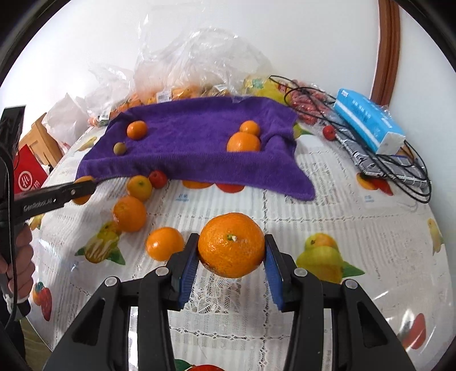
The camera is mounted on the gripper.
Suppose a radar at the camera lens pinged once. Would the echo off the round tangerine at (231, 245) arrive after the echo off the blue tissue pack?
no
Suppose the round tangerine at (231, 245) and the blue tissue pack swapped spots. In the image, which side of the round tangerine at (231, 245) would the blue tissue pack then be on: right or left?
left
Which sits closer to the frame's left border: the round tangerine at (231, 245) or the blue tissue pack?
the round tangerine
Considering only the round tangerine at (231, 245) and the blue tissue pack, is the blue tissue pack in the background or the foreground?
the background
